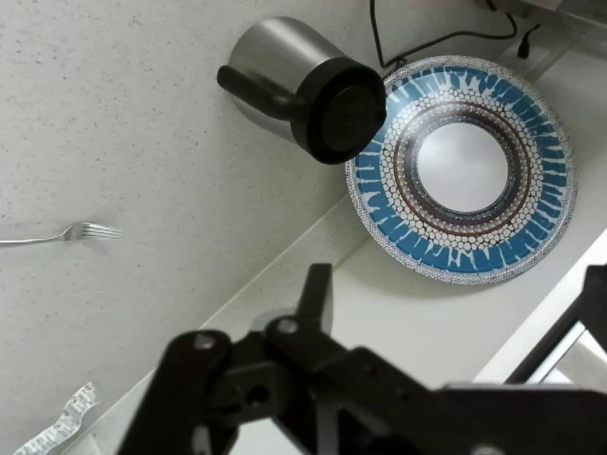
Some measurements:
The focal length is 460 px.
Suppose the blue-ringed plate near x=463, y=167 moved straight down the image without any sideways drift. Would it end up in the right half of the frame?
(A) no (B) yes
(B) yes
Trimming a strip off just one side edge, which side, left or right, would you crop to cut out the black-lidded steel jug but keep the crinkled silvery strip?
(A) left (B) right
(B) right
